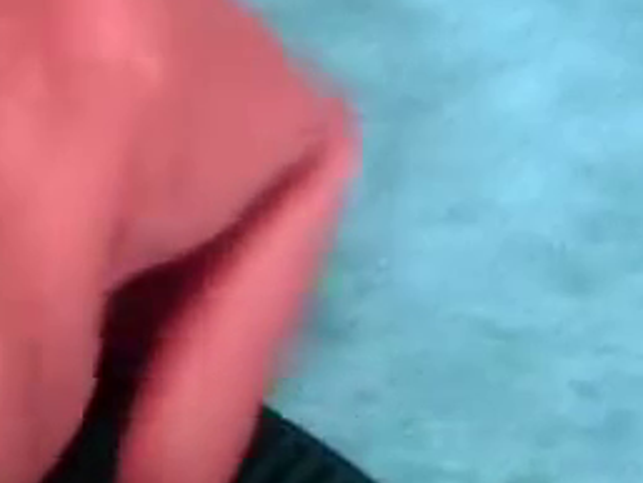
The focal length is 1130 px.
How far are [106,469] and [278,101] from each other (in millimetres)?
41

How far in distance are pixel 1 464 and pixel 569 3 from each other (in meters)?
0.082

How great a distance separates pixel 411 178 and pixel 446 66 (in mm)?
14

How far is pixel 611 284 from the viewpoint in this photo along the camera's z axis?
0.146 meters

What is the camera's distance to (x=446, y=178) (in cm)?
13.7

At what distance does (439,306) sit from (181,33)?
0.054 metres

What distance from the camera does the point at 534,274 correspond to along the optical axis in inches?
5.64

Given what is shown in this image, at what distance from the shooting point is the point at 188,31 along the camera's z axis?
4.06 inches

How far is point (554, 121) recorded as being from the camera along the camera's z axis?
0.138 meters

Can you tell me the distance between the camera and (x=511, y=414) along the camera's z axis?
0.148 m

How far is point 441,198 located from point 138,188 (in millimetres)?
47

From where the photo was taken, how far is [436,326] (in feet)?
0.464

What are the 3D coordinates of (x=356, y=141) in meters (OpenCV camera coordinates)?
(0.004, -0.011, 0.127)

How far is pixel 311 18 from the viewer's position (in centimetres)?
12.7

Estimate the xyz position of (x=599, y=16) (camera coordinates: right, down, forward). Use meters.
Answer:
(0.032, -0.026, 0.136)

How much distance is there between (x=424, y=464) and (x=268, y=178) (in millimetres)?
51

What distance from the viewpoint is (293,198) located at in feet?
0.376

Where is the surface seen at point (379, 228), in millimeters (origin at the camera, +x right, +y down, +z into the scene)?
(7, -1, 136)
